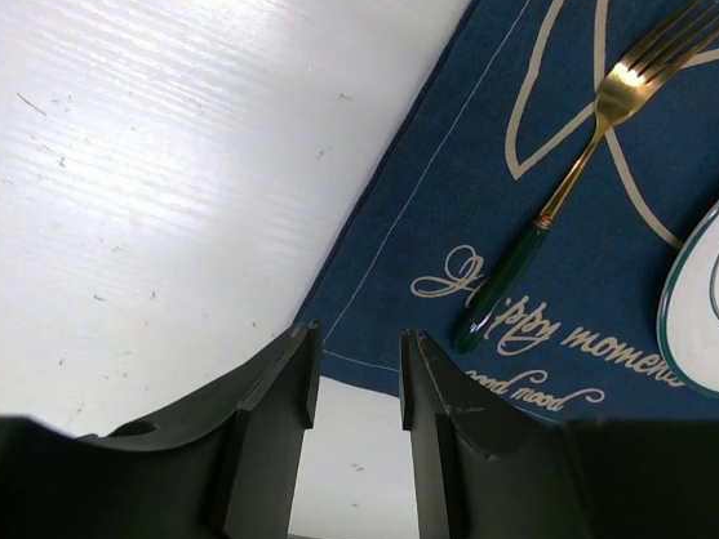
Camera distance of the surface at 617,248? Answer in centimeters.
25.6 centimeters.
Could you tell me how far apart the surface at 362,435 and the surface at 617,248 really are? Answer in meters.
0.185 meters.
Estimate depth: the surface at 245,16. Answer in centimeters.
19.5 centimeters.
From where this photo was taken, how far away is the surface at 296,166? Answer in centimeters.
22.6 centimeters.
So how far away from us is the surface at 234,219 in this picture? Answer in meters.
0.237 meters.
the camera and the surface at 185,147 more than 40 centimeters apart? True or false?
False.
